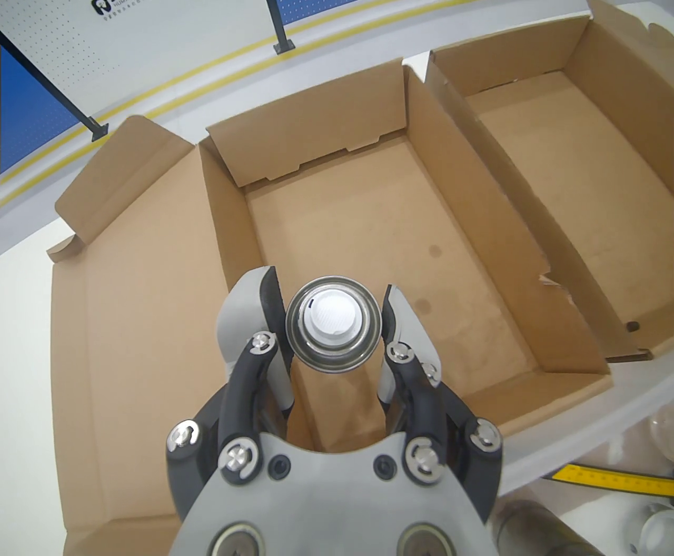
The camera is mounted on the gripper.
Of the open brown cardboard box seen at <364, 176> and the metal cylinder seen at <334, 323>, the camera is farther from the open brown cardboard box.
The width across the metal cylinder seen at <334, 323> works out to 44 mm.
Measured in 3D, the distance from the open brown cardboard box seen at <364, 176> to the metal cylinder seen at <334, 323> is 218 mm.
